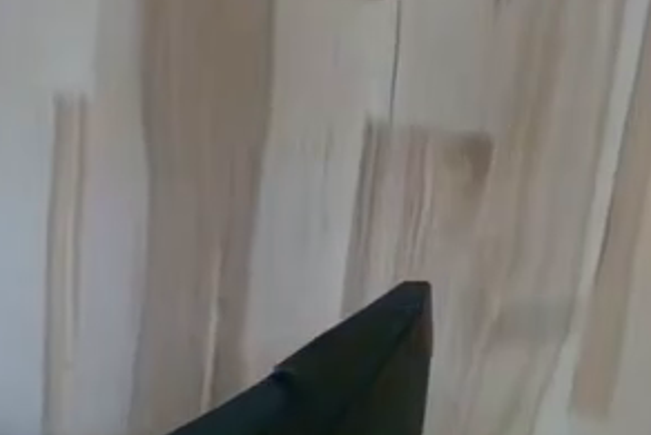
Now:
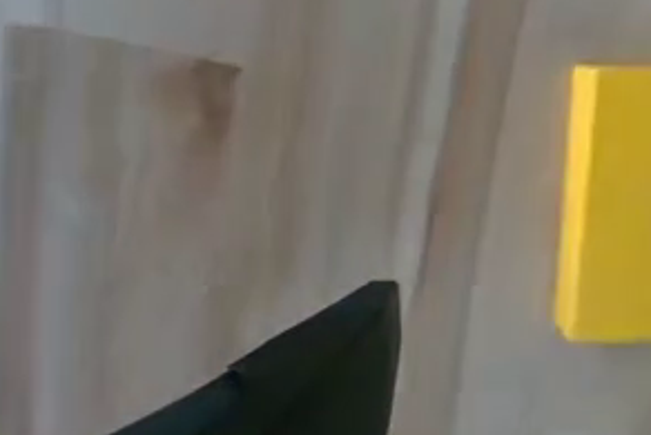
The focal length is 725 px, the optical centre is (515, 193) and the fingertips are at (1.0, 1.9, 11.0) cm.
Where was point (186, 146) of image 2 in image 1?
[462, 191]
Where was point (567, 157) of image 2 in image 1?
out of view
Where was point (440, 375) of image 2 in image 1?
[610, 336]
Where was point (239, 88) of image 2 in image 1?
[493, 156]
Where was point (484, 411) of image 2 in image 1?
[639, 358]
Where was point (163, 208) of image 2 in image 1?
[446, 231]
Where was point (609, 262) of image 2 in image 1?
out of view
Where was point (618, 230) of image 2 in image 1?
out of view
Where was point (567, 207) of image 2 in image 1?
out of view
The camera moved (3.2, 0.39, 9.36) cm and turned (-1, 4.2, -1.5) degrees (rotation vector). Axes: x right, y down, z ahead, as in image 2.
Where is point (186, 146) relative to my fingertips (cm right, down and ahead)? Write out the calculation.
Match in image 1: (462, 191)
Lens distortion: small
Corrected for the turn = (462, 191) rotated by (1, -4.2, 1.5) degrees = (408, 176)
Shift in x = 408 - 186 = 222 px
Pixels from centre = 408 - 515 = -107 px
Depth = (focal length * move right - pixels from centre * move ahead) / shift = (725 * 3.2 - (-107) * 9.36) / 222 = (2320 - (-1001.52)) / 222 = 3321.52 / 222 = 15.0 cm
Right of the camera = (x - centre x) * depth / focal length = (186 - 515) * 15.0 / 725 = -6.8 cm
Down from the camera = (y - centre y) * depth / focal length = (146 - 193) * 15.0 / 725 = -1.0 cm
From the fingertips = (right, down, depth) - fingertips = (-6.8, -1.0, 15.0) - (1.0, 1.9, 11.0) = (-7.8, -2.9, 4.0) cm
Between the fingers? no
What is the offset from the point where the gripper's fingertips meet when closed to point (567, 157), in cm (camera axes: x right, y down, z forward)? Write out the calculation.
Match in image 1: out of view, so can't triangulate
Estimated depth ≈ 16.4 cm
Right of the camera = (x - centre x) * depth / focal length = (567 - 515) * 16.4 / 725 = 1.2 cm
Down from the camera = (y - centre y) * depth / focal length = (157 - 193) * 16.4 / 725 = -0.8 cm
From the fingertips = (right, down, depth) - fingertips = (1.2, -0.8, 16.4) - (1.0, 1.9, 11.0) = (0.2, -2.7, 5.4) cm
Between the fingers? no
